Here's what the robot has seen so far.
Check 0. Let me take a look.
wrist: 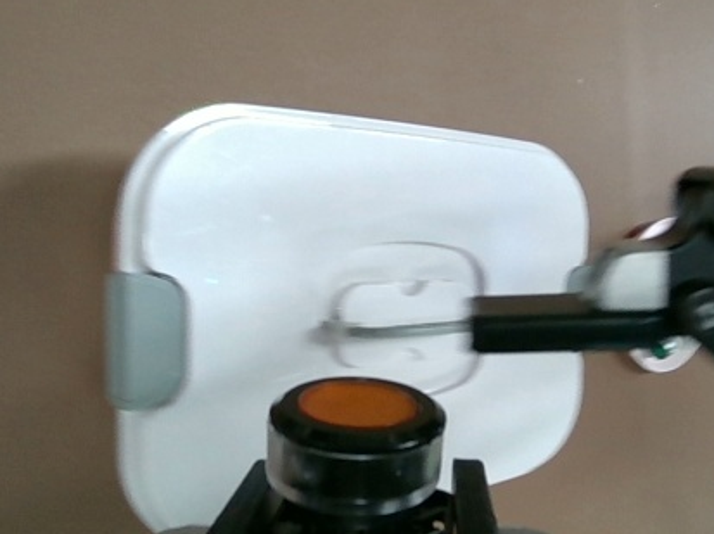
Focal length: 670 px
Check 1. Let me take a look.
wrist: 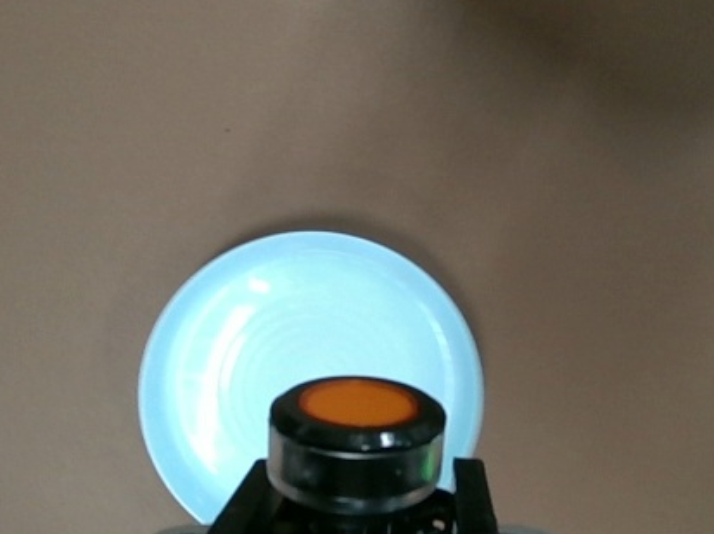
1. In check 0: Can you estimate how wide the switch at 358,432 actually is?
3cm.
